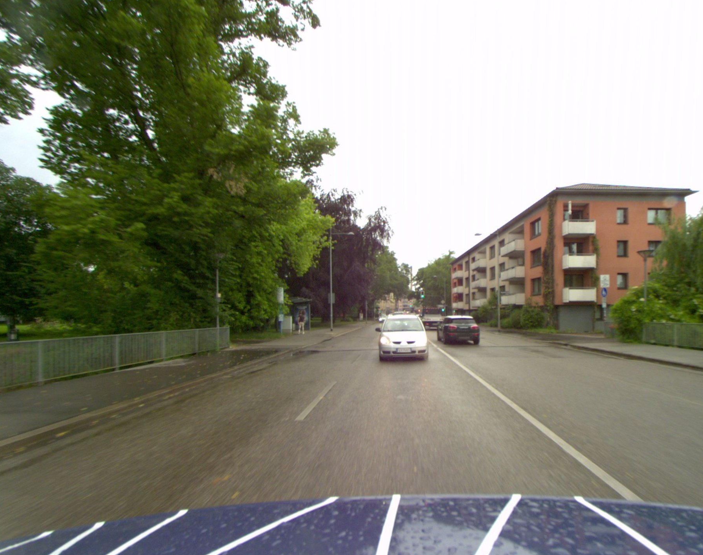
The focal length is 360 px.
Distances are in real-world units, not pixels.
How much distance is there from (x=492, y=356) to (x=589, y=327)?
20.8m

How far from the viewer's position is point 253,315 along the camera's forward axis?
24.2 m

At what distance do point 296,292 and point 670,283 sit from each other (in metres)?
33.6

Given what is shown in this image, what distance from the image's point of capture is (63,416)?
6.48 m

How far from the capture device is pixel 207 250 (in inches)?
646

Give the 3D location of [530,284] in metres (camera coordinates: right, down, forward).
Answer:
(17.80, 0.63, 33.24)

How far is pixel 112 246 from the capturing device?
1121 cm

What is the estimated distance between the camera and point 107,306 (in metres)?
16.1

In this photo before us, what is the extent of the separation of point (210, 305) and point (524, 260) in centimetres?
3195

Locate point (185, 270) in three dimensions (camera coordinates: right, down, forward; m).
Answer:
(-7.38, -0.24, 17.53)

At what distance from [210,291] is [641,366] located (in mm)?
17270

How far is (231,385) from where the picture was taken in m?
9.27

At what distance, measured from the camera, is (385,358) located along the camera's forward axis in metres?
11.2

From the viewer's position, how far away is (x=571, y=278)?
3369 cm

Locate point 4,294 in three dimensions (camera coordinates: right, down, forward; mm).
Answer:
(-23386, 1396, 27702)

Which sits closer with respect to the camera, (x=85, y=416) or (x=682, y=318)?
(x=85, y=416)

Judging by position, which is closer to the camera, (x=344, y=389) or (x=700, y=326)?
(x=344, y=389)

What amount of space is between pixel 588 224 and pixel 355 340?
21.1 meters

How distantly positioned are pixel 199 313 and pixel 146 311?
201cm

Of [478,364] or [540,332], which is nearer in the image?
[478,364]

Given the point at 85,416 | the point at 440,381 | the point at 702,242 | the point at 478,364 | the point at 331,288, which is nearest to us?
the point at 85,416

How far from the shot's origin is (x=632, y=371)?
9059 mm

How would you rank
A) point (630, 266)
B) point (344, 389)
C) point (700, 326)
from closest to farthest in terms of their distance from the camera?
point (344, 389), point (700, 326), point (630, 266)
